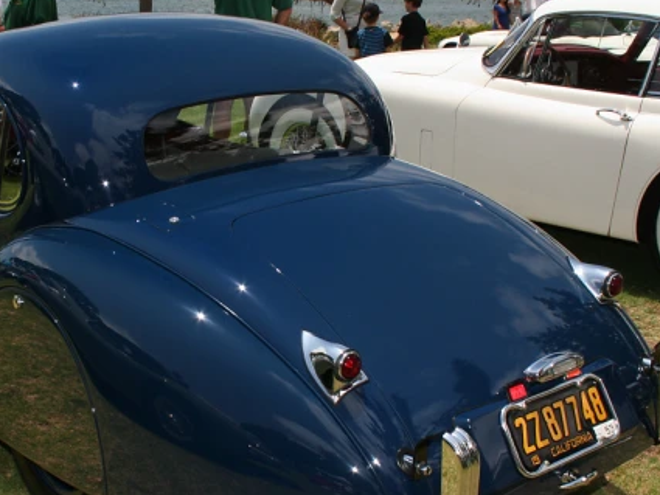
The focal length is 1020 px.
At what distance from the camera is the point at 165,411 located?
8.43ft

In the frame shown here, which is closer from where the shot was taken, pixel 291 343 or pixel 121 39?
pixel 291 343

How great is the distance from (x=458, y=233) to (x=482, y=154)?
2.89 metres

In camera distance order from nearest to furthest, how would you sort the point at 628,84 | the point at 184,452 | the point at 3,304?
the point at 184,452 → the point at 3,304 → the point at 628,84

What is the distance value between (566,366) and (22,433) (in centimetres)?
160

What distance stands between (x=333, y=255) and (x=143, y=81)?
98 centimetres

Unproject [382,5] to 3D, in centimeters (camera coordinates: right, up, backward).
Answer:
(307, 1426, -6038)

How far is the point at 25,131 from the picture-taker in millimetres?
3240

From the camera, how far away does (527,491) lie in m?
2.67

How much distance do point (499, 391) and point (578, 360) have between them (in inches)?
12.5

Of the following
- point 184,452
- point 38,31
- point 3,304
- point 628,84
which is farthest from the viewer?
point 628,84

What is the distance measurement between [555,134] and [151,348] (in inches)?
141

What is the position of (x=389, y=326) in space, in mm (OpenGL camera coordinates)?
(152, -207, -2703)

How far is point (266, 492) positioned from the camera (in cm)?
249

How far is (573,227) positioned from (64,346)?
140 inches

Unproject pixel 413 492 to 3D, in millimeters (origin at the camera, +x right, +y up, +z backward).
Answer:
(197, -584, -2470)

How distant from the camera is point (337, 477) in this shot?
2444 mm

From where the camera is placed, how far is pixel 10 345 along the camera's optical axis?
3.00m

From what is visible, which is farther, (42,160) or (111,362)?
(42,160)

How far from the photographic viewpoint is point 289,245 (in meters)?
2.84

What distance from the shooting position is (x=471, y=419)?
259 centimetres

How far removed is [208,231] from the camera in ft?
9.41
